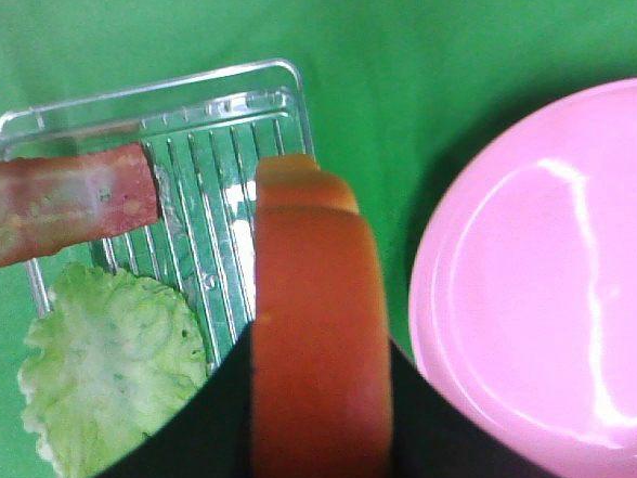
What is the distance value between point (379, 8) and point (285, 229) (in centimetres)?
21.0

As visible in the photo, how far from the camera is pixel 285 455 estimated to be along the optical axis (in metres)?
0.07

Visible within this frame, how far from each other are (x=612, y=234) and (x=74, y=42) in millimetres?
283

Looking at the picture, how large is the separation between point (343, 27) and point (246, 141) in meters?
0.07

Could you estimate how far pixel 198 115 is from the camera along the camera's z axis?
267mm

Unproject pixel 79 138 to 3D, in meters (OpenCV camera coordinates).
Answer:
(-0.121, -0.051, 0.269)

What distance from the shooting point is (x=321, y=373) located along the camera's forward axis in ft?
0.23

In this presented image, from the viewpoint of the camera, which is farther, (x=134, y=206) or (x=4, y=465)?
(x=4, y=465)

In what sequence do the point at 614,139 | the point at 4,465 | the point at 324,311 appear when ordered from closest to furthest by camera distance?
the point at 324,311
the point at 614,139
the point at 4,465

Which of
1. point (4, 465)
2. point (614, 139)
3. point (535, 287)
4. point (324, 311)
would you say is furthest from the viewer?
point (4, 465)

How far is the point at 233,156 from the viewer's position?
27.2 centimetres

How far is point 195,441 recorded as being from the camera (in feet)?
0.24

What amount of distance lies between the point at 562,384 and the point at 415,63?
18.4 cm

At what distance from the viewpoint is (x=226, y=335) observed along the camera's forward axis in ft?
0.96

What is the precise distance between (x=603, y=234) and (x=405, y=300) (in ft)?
0.34

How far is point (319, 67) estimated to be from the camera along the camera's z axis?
262 millimetres

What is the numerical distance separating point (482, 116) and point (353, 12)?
0.08m

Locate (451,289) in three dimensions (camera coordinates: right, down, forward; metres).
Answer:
(0.069, 0.026, 0.280)

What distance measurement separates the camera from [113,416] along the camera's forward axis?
27.6cm

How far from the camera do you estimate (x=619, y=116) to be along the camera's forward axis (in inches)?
9.89

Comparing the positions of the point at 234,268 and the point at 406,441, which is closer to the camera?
the point at 406,441

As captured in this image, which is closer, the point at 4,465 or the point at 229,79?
the point at 229,79

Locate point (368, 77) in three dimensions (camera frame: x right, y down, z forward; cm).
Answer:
(2.5, -8.0, 26.2)
